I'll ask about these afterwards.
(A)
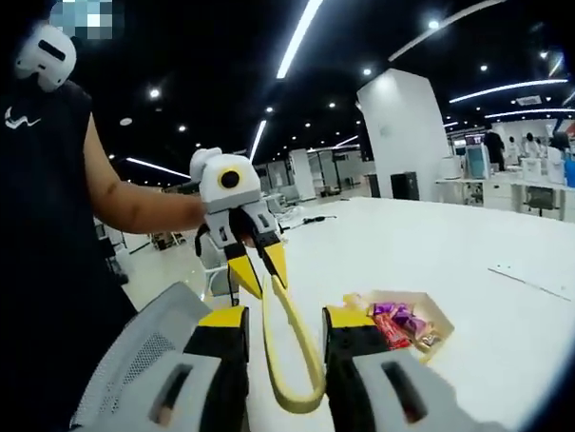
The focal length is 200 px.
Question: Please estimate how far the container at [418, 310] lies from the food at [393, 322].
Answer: 7.7 centimetres

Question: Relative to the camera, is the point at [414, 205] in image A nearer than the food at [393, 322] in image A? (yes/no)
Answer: no

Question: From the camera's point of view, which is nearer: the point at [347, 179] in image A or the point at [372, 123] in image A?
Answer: the point at [372, 123] in image A

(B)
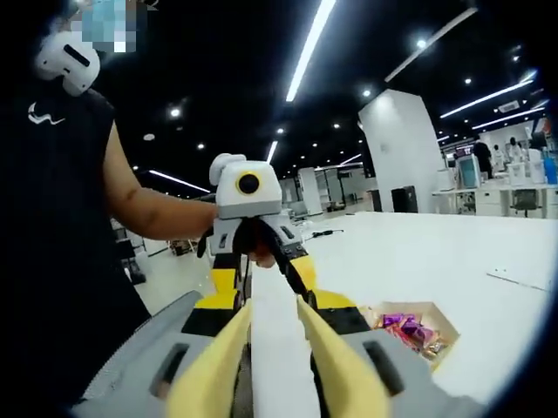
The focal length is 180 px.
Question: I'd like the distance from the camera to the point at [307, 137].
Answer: 443.7 centimetres

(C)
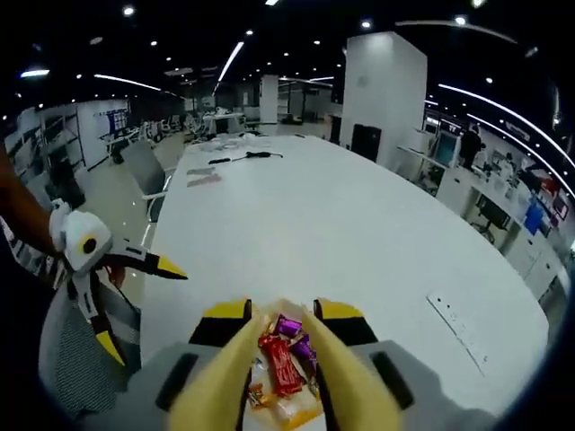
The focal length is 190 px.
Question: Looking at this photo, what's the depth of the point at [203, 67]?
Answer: 414.6 centimetres

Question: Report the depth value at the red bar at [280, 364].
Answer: 20.2 centimetres

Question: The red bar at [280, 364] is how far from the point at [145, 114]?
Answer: 729.1 centimetres

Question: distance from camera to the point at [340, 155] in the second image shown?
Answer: 525.8 centimetres

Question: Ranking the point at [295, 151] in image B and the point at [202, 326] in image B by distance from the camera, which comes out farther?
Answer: the point at [295, 151] in image B

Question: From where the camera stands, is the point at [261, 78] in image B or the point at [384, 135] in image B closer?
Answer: the point at [261, 78] in image B

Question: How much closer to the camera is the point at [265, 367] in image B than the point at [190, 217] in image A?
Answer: 12.1 centimetres

